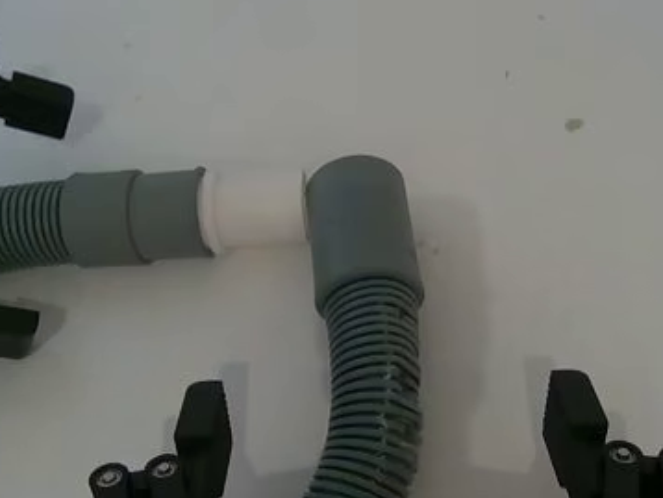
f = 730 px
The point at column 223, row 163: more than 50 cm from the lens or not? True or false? False.
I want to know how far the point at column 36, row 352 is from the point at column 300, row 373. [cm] Just about 8.0 cm.
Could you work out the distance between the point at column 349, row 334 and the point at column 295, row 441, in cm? I get 3.7 cm.
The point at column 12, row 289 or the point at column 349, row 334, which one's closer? The point at column 349, row 334, by the look of it.
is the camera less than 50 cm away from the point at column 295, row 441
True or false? True.
